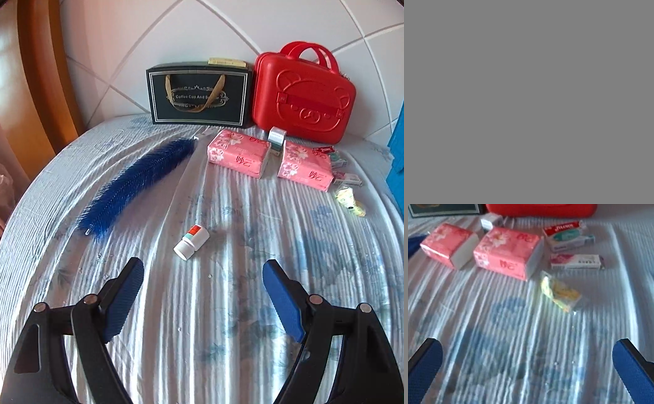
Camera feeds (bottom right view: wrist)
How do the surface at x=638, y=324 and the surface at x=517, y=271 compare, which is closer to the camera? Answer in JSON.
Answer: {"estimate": "surface at x=638, y=324"}
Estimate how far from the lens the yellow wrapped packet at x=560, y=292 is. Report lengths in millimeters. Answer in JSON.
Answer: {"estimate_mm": 345}
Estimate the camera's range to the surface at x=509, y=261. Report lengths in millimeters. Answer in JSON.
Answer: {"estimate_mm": 358}
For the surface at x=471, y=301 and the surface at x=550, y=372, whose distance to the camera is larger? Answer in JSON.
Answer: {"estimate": "surface at x=471, y=301"}
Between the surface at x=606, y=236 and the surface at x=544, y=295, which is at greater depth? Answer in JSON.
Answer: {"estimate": "surface at x=606, y=236"}
